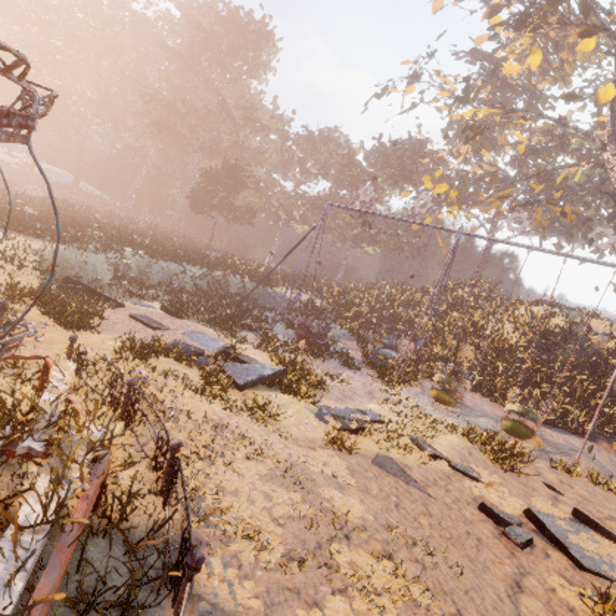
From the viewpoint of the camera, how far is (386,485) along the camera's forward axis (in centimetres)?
905

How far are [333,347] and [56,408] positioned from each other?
691 inches

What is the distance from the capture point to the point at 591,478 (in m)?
13.8

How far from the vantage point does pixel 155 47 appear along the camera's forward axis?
69.3 meters

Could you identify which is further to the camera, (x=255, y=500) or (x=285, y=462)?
(x=285, y=462)

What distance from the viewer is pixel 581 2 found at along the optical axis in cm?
2326

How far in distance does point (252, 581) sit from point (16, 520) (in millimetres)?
2547

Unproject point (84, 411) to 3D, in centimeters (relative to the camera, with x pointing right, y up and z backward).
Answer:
(-286, -133, -566)

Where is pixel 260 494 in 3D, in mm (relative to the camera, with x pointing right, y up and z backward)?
(-698, -2606, -6447)

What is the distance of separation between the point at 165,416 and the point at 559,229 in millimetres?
51022

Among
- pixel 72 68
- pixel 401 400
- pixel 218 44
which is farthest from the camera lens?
pixel 72 68

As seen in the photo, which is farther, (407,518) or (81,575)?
(407,518)

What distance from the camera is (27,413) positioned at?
6.10 m

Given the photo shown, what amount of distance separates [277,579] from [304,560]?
0.44 metres

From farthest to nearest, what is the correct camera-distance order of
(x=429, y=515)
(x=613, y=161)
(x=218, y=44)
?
(x=218, y=44) > (x=613, y=161) > (x=429, y=515)

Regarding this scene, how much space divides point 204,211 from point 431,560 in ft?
144

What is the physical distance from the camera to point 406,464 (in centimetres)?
1041

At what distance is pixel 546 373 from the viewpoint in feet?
70.9

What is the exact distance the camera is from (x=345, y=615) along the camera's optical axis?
4.75m

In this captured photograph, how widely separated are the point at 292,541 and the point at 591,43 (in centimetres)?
2768

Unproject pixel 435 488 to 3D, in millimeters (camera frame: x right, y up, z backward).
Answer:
(2478, -3632, -9686)

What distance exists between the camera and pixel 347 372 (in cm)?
1823

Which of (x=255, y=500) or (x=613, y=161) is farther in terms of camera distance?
(x=613, y=161)
